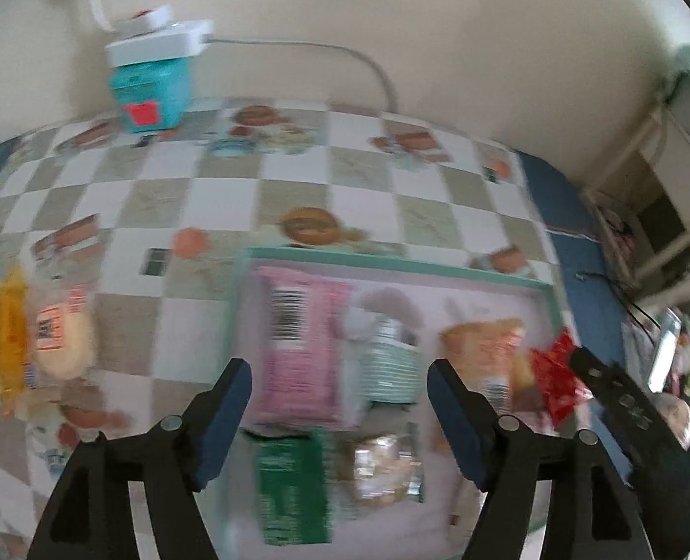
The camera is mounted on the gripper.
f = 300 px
How far do you reckon the green packet at (290, 483) is from the pink packet at (302, 346), in m? Round it. Number only.
Answer:
0.08
How far is the striped packet at (390, 365) from where the picture was taken, in m? Round it. Number only.
Answer:
0.17
Which is nearer in depth, the point at (130, 171) or the orange packet at (485, 346)?
Answer:
orange packet at (485, 346)
What is the depth value of the red snack packet at (554, 375), in m? Round it. Number only.
Answer:
0.19
How far from the camera would you say the point at (203, 73) is, in m? Round it. Number only.
Answer:
0.28
Please tell me the depth of the pink packet at (302, 346) as seen from the camera. [m] Round it. Number only.
Answer:
0.17
Let me know the depth of the point at (253, 383). [m] Round it. Number only.
Answer:
0.19
